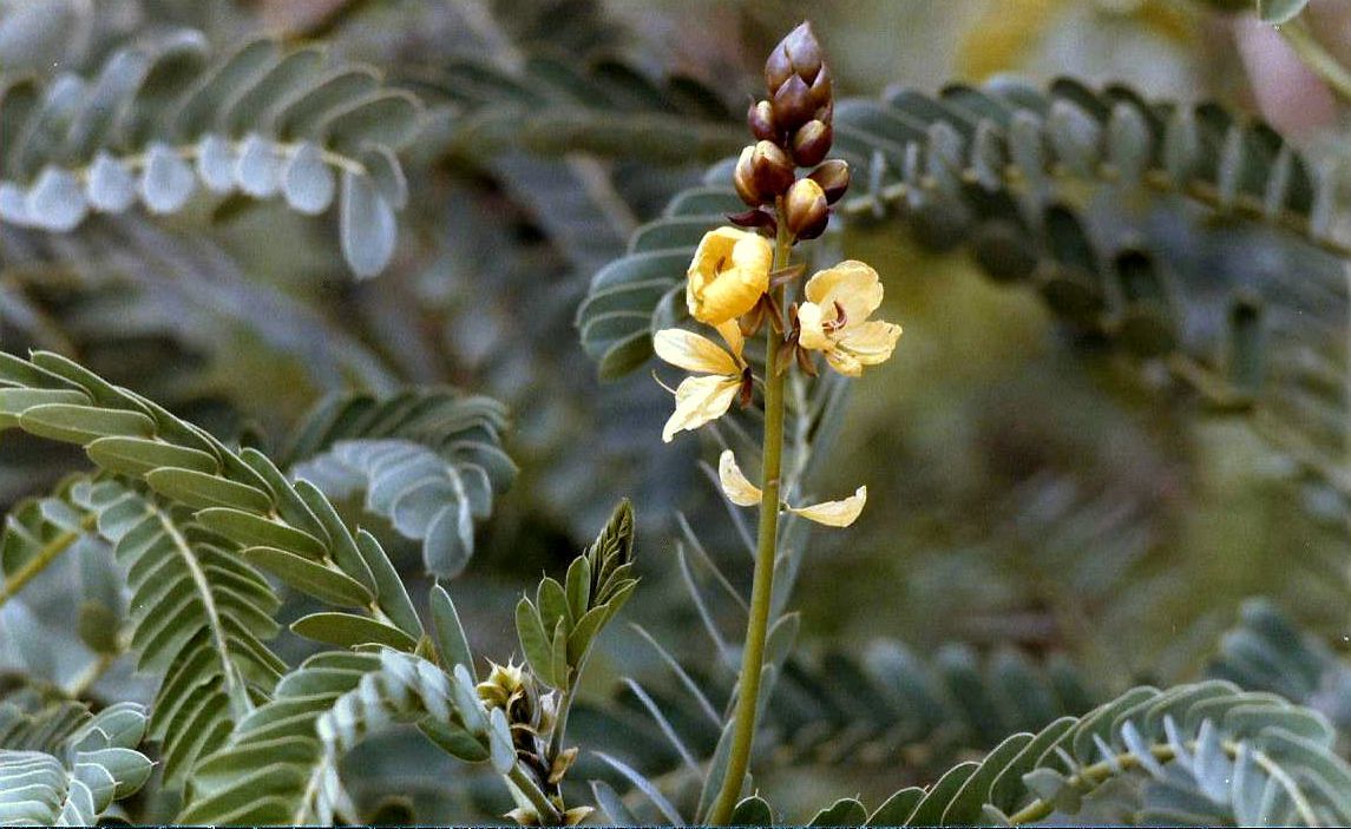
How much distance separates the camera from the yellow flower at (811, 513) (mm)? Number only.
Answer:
555
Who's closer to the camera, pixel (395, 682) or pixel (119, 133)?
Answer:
pixel (395, 682)
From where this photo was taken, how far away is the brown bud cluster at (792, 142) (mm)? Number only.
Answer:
549
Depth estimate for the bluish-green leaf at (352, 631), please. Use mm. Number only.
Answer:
582
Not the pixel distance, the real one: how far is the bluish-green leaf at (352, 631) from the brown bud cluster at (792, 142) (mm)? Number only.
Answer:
192
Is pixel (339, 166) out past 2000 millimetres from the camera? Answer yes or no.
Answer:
no
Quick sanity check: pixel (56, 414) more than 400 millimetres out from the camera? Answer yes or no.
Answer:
yes
